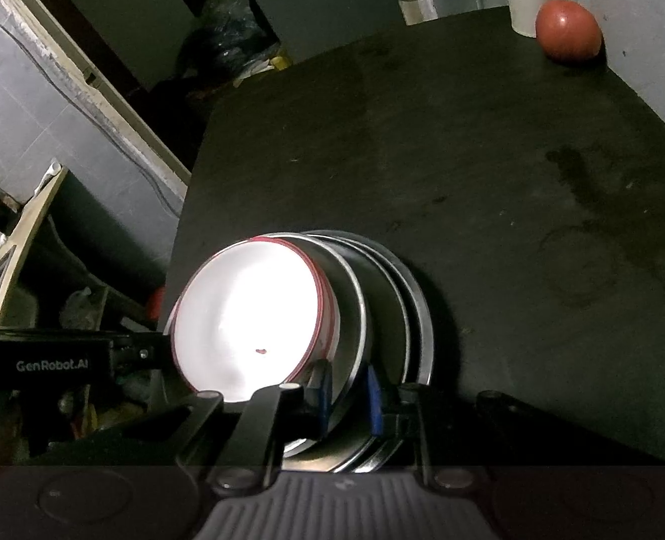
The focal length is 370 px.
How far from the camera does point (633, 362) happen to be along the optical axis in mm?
150

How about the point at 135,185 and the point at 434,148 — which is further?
the point at 135,185

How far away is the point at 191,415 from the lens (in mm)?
77

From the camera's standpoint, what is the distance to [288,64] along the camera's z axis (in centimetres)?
148.0

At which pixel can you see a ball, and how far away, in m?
(568, 32), 0.244 m

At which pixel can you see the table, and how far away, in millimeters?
(492,173), 252 millimeters

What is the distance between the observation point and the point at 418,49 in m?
0.381

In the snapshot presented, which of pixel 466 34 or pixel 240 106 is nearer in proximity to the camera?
pixel 466 34

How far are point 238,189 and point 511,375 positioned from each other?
0.982 ft

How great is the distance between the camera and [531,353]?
180 mm

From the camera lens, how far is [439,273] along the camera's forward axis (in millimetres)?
230

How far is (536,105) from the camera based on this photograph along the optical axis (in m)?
0.269

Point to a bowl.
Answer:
(356, 303)

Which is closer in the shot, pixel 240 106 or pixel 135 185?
pixel 240 106

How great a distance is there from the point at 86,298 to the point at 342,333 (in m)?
1.195

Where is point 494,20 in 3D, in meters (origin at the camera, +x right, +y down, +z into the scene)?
(0.203, -0.323, 0.365)

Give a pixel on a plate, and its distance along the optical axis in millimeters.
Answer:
[246,313], 186 millimeters

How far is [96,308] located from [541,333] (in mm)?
1238

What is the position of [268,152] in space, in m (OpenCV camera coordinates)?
(-0.069, -0.125, 0.377)

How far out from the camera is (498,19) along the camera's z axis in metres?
0.363

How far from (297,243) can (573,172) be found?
0.670 feet
